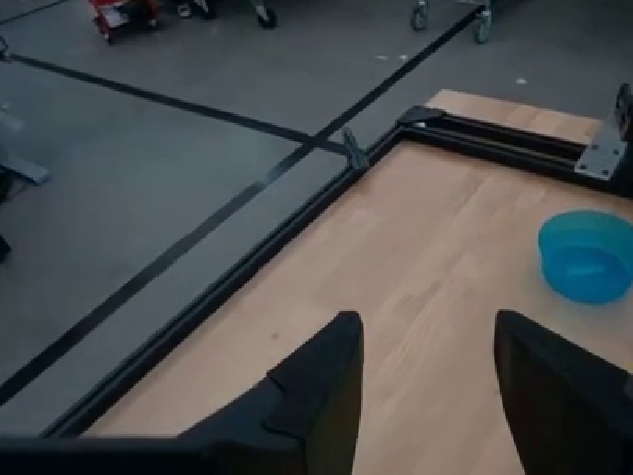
front-most of the spot at pixel (14, 257), the spot at pixel (619, 30) ... The spot at pixel (14, 257).
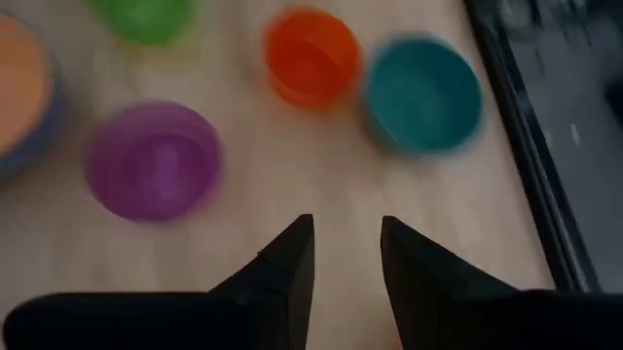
front-most of the spot at pixel (202, 194), the spot at pixel (387, 172) ... The spot at pixel (202, 194).
